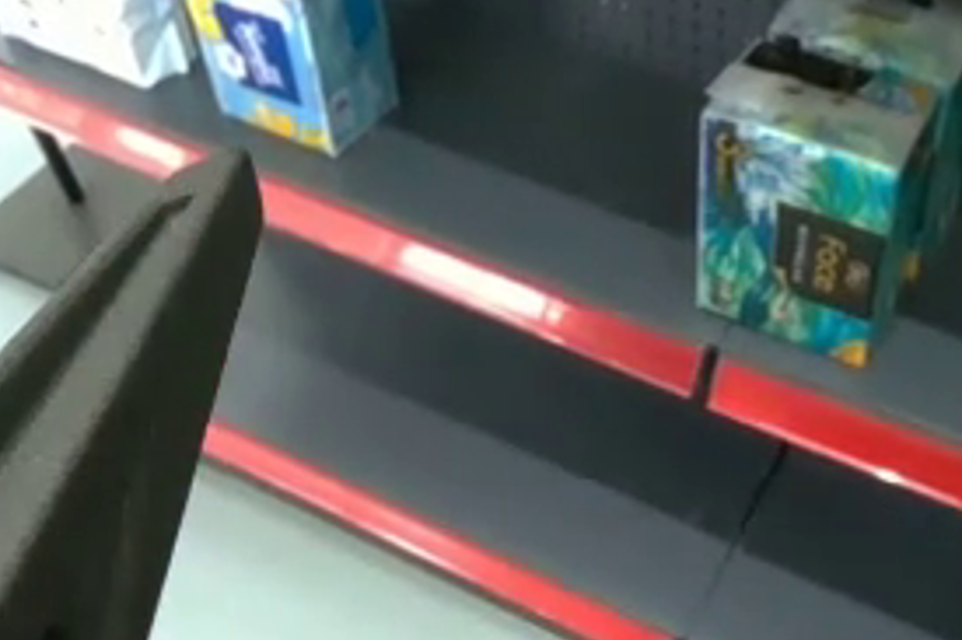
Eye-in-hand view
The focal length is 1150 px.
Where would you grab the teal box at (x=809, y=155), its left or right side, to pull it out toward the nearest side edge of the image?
Right
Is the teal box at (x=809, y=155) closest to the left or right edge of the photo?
Right
